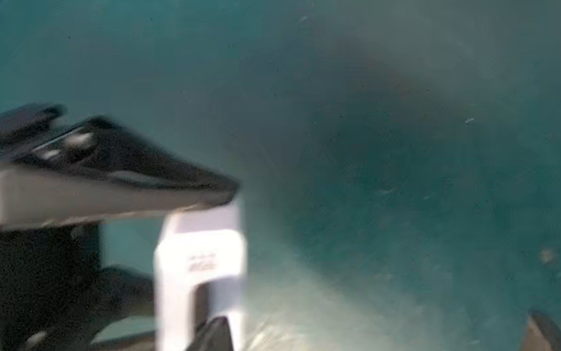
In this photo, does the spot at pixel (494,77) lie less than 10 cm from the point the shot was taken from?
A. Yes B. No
B.
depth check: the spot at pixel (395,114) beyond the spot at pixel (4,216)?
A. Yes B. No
A.
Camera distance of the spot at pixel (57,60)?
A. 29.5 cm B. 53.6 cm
B.
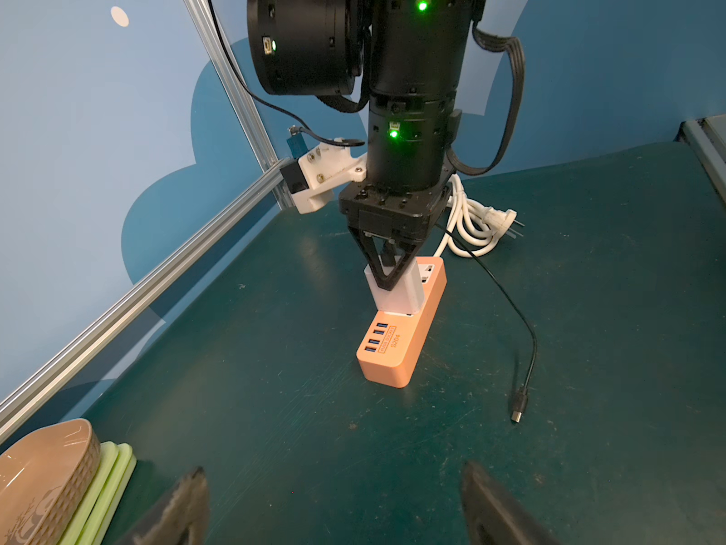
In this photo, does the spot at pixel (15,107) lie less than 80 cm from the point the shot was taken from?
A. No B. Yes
B.
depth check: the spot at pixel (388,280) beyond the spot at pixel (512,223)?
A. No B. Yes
A.
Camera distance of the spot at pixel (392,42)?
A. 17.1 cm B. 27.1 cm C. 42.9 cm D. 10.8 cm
A.
